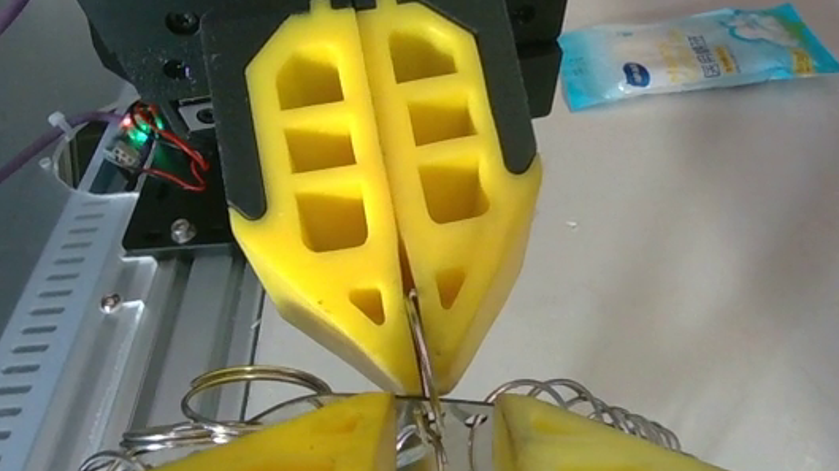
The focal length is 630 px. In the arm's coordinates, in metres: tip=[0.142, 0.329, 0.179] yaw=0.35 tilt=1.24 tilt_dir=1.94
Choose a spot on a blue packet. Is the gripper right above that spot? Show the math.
Blue packet: at (724, 48)
Spot straight below the gripper: (446, 422)
Error right in the image ≈ 0.179 m
Error up in the image ≈ 0.321 m
Image right, in the arm's axes = (cos(yaw), sin(yaw)) = (cos(0.35), sin(0.35)) = (0.939, 0.343)
Image up, in the arm's axes = (-sin(yaw), cos(yaw)) = (-0.343, 0.939)
Move = error right × image right + error up × image up = 0.179 × (0.939, 0.343) + 0.321 × (-0.343, 0.939) = (0.058, 0.363) m
New position = tip + move = (0.142, 0.329) + (0.058, 0.363) = (0.200, 0.692) m
Length of the move = √(0.058² + 0.363²) = 0.368 m
Lined up (within 0.02 m)? 0.368 ≥ 0.02, so no
